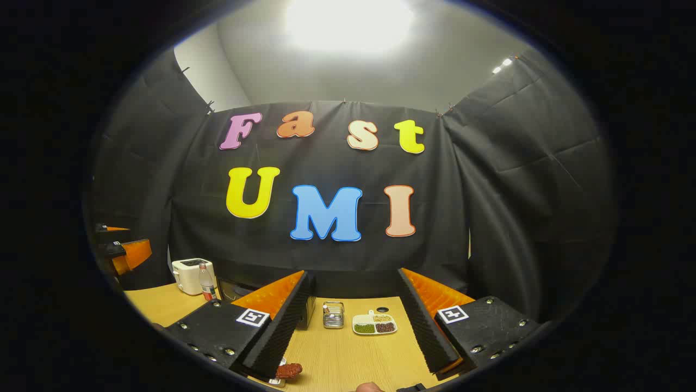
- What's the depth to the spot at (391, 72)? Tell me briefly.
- Roughly 130.1cm.
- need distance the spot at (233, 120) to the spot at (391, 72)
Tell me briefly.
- Looks like 156.5cm.
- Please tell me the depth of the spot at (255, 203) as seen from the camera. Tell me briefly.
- Its depth is about 78.7cm.
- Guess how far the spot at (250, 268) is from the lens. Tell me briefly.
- The depth is 70.7cm.
